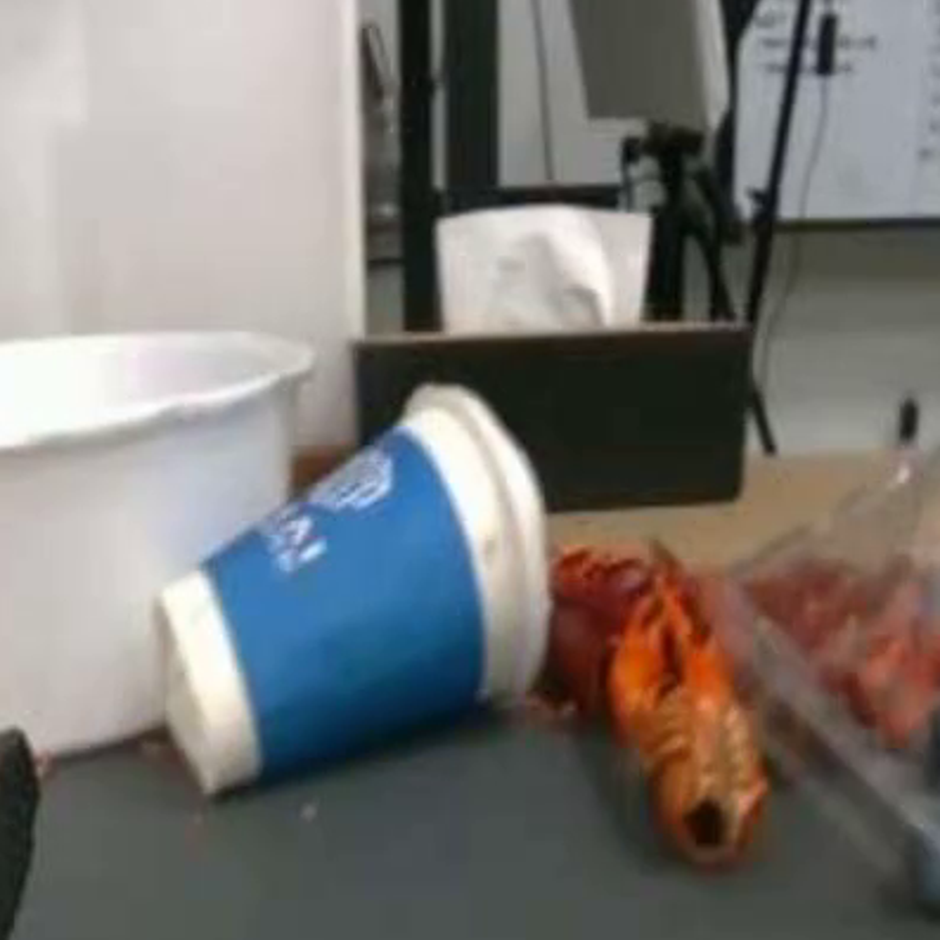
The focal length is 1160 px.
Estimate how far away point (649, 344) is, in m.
0.659
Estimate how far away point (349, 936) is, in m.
0.306
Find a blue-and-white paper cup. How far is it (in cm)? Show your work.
Pixel: (377, 612)
Opposite edges: (162, 646), (544, 518)
Apparent size = sqrt((544 - 162)^2 + (646 - 518)^2) = 403 px
Physical size: about 12.9 cm
Depth = focal length * physical size / apparent size = 1160 * 12.9 / 403 = 37.1 cm
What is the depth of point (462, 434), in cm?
39.2
